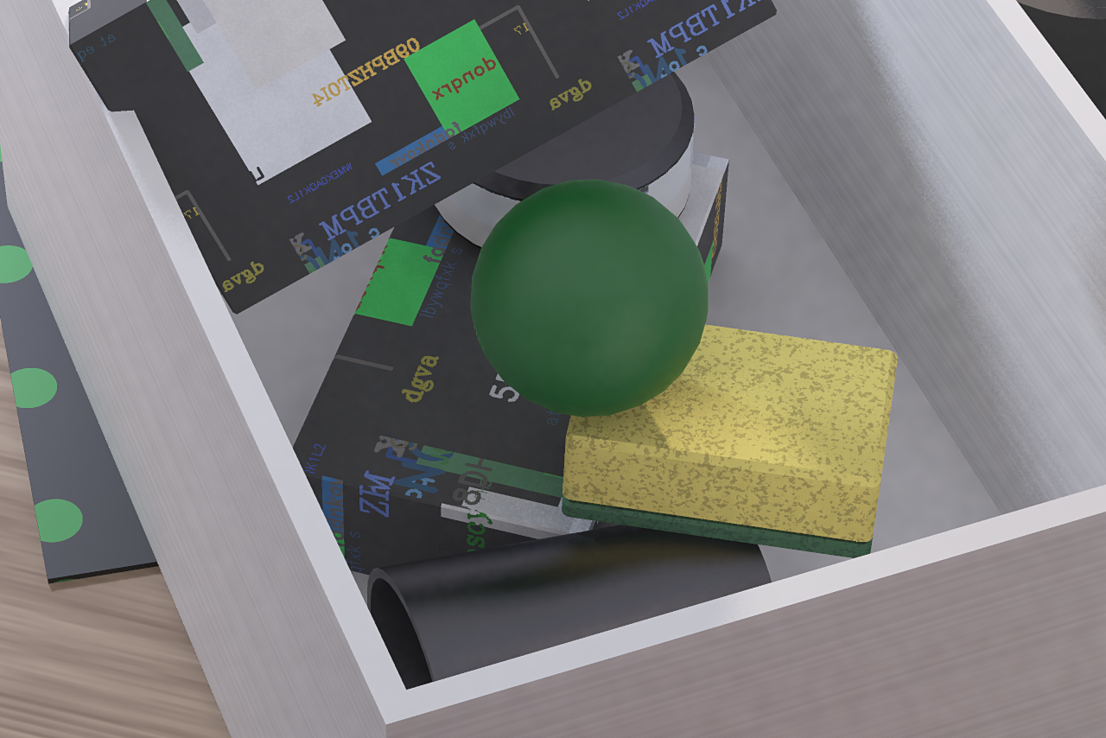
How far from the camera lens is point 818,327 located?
114.9cm

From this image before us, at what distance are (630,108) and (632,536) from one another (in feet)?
0.546

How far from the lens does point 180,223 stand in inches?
36.78

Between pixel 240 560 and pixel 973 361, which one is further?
pixel 973 361

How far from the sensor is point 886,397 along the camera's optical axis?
39.59 inches

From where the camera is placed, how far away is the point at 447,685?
0.827 meters

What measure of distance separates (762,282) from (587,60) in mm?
203

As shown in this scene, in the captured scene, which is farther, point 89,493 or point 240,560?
point 89,493

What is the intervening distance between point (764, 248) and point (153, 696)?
0.270 m

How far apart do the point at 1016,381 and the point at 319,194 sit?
22.6 centimetres

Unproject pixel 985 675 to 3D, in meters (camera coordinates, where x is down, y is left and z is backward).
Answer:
(0.079, -0.112, -0.902)

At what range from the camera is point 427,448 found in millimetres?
1052

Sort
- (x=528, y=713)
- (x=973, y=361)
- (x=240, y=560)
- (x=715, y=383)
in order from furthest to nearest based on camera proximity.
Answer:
(x=973, y=361) → (x=715, y=383) → (x=240, y=560) → (x=528, y=713)

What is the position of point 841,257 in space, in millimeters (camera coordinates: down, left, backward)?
(-37, -96, -1167)

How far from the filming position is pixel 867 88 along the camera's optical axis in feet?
3.634

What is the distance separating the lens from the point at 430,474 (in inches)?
41.11

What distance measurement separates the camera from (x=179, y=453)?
0.989 meters
